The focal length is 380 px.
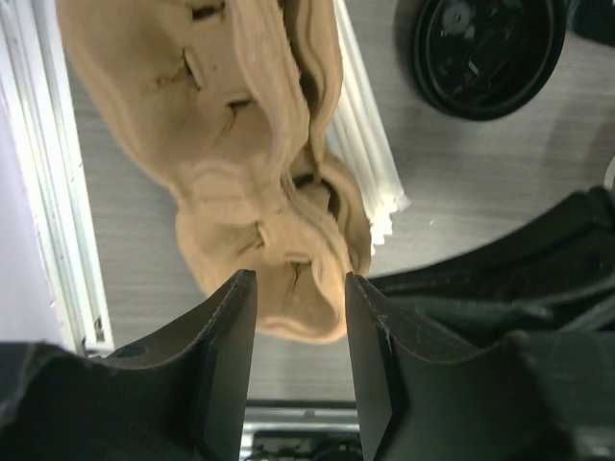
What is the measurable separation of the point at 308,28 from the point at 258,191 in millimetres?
78

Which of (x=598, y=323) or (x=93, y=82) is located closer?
(x=598, y=323)

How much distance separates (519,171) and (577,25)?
0.101 metres

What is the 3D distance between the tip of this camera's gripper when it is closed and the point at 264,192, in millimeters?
50

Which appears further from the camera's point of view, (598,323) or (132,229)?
(132,229)

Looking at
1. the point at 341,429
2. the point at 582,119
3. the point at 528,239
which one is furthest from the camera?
the point at 341,429

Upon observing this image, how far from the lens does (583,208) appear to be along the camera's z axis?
0.525ft

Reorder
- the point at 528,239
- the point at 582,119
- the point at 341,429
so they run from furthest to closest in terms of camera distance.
1. the point at 341,429
2. the point at 582,119
3. the point at 528,239

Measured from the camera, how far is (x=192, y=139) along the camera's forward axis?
19.1 cm

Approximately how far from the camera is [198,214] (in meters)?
0.207

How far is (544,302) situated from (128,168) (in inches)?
10.58

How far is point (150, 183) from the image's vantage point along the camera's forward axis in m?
0.280

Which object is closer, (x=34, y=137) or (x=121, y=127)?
(x=121, y=127)

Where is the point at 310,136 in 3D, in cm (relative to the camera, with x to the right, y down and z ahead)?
(0.1, -5.1, 20.2)

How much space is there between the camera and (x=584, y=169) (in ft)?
0.967

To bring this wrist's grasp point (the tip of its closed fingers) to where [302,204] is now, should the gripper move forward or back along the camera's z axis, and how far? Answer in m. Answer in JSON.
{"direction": "forward", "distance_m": 0.033}

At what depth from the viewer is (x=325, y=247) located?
0.605 feet

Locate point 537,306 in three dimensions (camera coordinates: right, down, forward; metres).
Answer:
(0.093, 0.030, 0.151)

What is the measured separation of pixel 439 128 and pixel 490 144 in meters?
0.043

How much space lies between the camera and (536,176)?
29.5 cm

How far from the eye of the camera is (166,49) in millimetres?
179

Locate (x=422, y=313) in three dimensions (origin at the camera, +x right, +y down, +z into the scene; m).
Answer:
(0.057, 0.040, 0.187)

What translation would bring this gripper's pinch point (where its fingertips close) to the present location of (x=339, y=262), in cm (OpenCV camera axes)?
(1.9, -0.3, 4.1)

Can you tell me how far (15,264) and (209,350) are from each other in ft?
1.130

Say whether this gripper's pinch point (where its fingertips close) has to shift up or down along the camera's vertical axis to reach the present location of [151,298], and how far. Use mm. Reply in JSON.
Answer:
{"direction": "down", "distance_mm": 39}

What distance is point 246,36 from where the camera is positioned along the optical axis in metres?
0.138

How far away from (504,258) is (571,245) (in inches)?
1.08
